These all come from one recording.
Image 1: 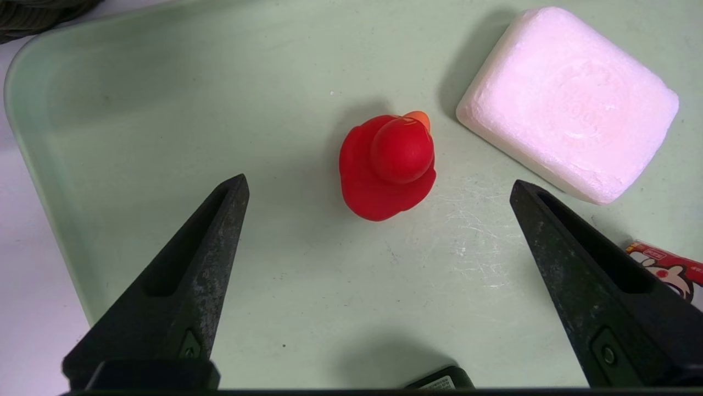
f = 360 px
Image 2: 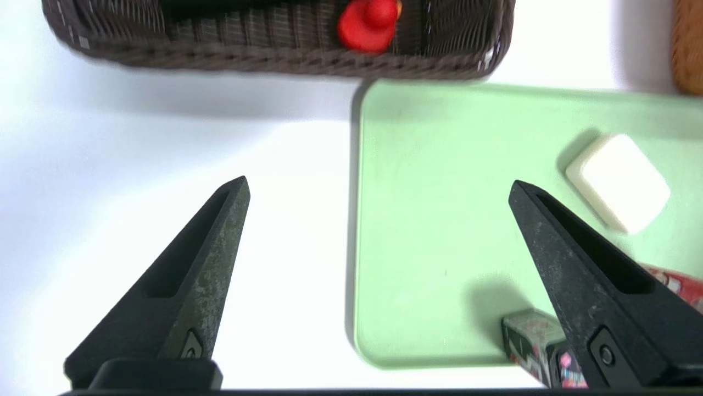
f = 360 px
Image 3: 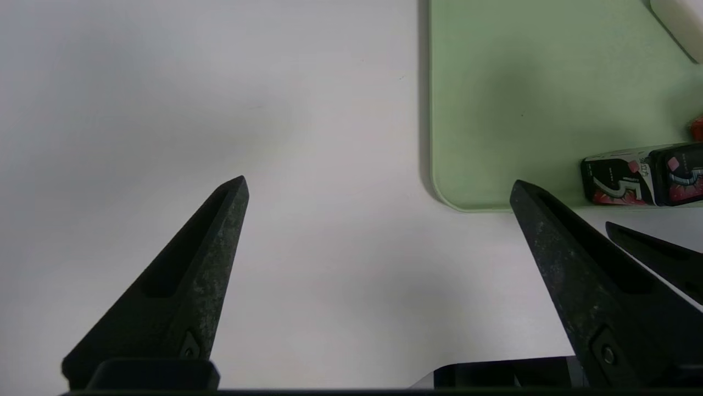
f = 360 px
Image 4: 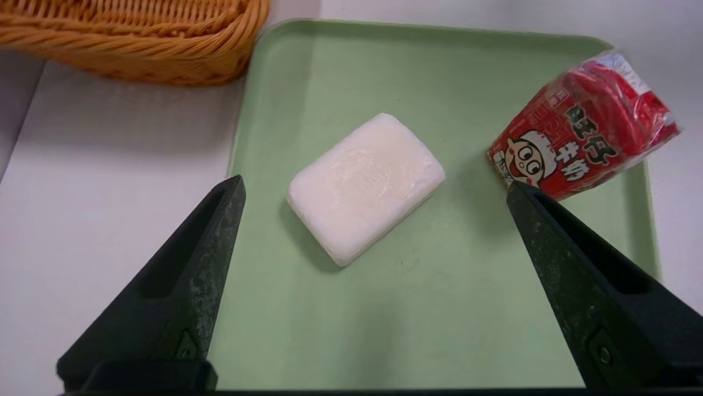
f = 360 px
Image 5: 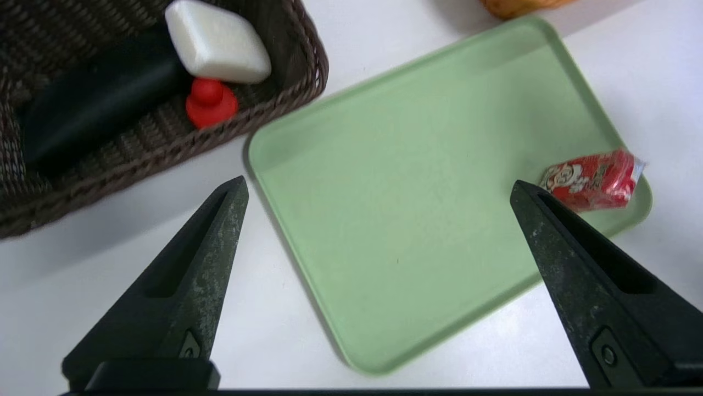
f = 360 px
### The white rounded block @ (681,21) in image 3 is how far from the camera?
30.8 cm

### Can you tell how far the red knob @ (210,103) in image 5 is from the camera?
31.8 cm

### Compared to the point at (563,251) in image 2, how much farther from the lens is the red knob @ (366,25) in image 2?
19.9 cm

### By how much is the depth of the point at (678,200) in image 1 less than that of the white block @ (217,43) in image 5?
10.2 cm

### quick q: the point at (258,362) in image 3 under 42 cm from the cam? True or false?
true

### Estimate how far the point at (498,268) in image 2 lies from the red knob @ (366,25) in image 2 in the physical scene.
25.2 cm

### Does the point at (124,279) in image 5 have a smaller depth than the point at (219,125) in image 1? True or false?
false

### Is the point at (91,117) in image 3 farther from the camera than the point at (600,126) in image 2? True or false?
false

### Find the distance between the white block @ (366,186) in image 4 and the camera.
20.9 cm

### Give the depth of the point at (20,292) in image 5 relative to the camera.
31.6 cm

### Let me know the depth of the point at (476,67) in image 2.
23.8 cm

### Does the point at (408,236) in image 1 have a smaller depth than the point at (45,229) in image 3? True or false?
true

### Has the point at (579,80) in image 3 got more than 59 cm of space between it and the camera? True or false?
false

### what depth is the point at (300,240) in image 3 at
30.8 cm

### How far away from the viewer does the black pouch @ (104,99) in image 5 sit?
30.1 cm

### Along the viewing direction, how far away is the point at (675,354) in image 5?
6.3 cm

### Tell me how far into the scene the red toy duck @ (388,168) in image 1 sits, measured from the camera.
14.6 cm

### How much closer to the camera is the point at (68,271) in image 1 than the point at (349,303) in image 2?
14.5 cm

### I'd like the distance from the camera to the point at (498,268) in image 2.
34.2 cm

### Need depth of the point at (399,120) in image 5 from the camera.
38.1 cm

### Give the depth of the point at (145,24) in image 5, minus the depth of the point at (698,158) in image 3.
10.2 cm

